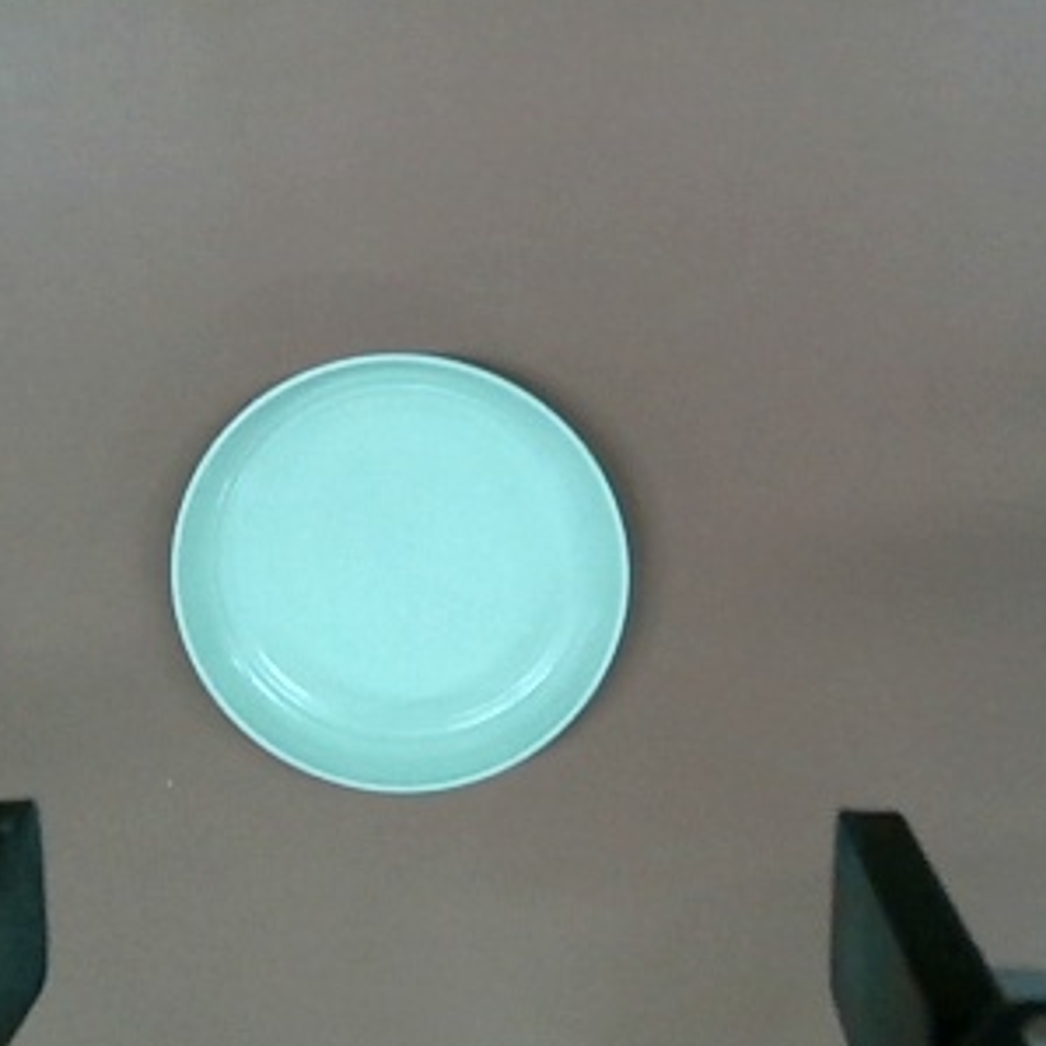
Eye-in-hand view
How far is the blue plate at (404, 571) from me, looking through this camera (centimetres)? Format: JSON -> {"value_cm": 61.0}
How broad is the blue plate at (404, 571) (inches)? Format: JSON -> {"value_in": 7.8}
